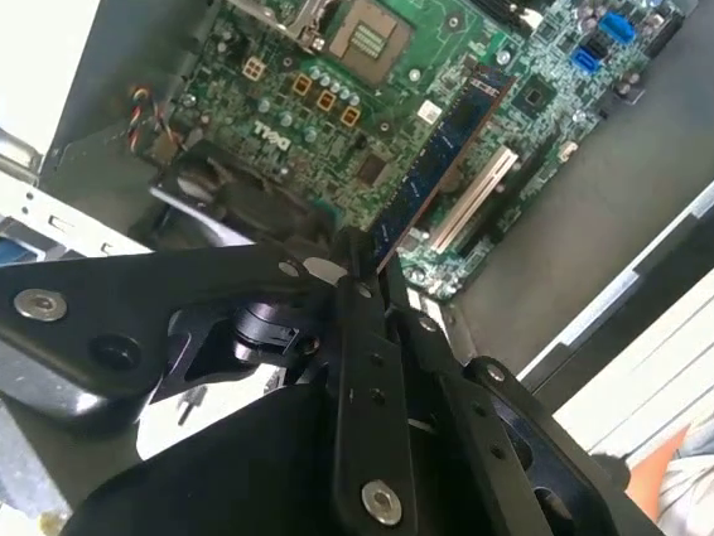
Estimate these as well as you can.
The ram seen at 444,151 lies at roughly 140 mm from the camera.
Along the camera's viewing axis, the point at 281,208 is 278 mm out.
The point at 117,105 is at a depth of 248 mm.
